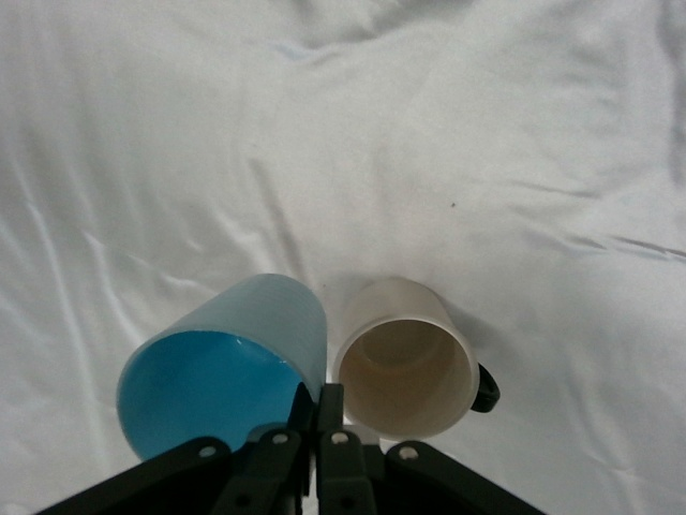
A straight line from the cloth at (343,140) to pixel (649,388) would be 0.33 m long.
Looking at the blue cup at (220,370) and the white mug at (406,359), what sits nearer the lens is the blue cup.
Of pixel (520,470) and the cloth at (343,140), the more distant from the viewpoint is pixel (520,470).
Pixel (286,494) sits 0.10 m from the camera.
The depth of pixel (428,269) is 0.33 m.
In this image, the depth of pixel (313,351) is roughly 0.16 m.
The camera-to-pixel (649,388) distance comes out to 0.36 m.
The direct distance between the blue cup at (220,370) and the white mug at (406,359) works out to 0.18 m.
